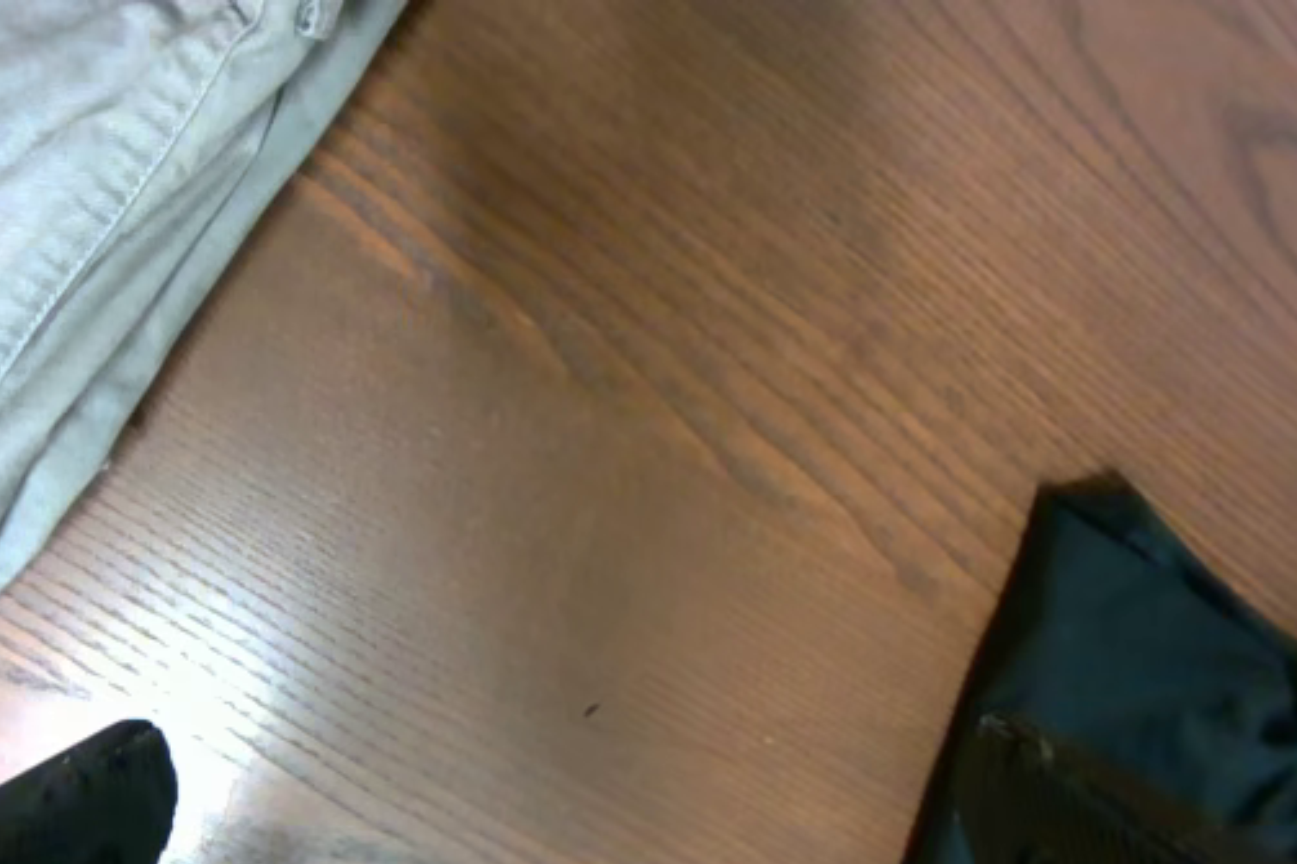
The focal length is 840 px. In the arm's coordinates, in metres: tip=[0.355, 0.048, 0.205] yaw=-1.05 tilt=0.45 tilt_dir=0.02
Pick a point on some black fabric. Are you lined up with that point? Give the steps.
Black fabric: pixel (1133, 658)
Going straight down, the gripper lands at: (429, 519)
Error right in the picture ~ 0.311 m
Error up in the picture ~ -0.068 m
Picture right, in the arm's axes = (cos(yaw), sin(yaw)) = (cos(-1.05), sin(-1.05)) = (0.498, -0.867)
Picture up, in the arm's axes = (-sin(yaw), cos(yaw)) = (0.867, 0.498)
Move = error right * picture right + error up * picture up = 0.311 * (0.498, -0.867) + (-0.068) * (0.867, 0.498) = (0.096, -0.304) m
Target = tip + move = (0.355, 0.048) + (0.096, -0.304) = (0.451, -0.256) m
Length of the move = sqrt(0.096**2 + (-0.304)**2) = 0.319 m
Lined up (within 0.02 m)? 0.319 >= 0.02, so no
